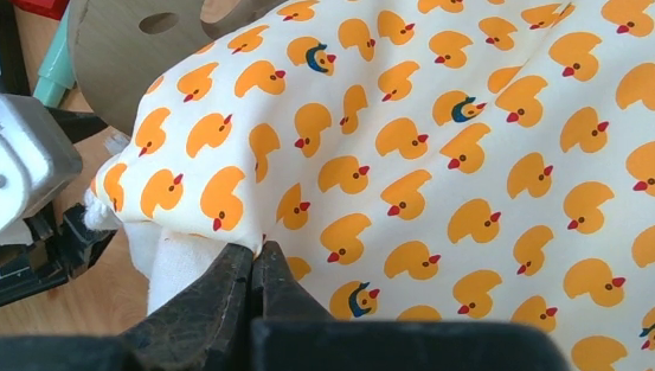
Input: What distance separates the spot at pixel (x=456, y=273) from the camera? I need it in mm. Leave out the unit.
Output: 181
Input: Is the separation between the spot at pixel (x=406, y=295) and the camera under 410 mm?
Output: yes
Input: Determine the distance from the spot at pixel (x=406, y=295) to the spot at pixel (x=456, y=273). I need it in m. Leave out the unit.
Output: 0.019
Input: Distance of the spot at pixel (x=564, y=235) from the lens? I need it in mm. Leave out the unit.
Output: 184
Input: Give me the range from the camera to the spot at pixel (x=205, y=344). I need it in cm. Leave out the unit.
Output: 7.3
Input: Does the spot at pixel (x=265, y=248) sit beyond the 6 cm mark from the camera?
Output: yes
